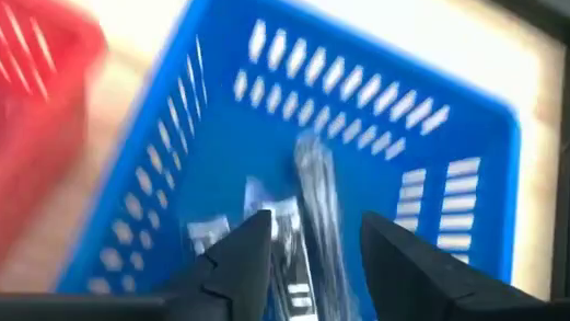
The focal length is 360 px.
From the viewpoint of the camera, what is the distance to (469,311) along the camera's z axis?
54 mm

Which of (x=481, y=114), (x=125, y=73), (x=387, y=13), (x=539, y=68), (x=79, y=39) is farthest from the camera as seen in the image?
(x=539, y=68)

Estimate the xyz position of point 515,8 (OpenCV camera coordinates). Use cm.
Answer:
(13.9, -9.2, 21.1)

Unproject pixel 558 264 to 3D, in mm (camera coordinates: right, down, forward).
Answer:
(139, 53, 176)

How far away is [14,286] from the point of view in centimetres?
11.5

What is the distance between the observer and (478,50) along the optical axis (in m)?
0.20

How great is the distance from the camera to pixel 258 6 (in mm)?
104

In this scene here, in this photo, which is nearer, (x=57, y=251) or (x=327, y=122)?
(x=57, y=251)

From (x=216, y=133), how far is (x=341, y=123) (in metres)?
0.05

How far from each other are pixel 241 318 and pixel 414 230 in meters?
0.10

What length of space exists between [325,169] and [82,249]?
0.09 metres

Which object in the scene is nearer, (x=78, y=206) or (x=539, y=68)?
(x=78, y=206)

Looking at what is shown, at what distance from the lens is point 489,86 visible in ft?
0.64

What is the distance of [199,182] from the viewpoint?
13.7cm

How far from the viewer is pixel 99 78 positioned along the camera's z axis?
13.9 centimetres

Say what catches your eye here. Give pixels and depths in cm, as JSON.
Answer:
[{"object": "blue tray", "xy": [380, 107], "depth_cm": 13.2}]

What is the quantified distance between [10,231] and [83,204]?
0.072 feet

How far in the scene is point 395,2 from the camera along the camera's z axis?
0.621ft
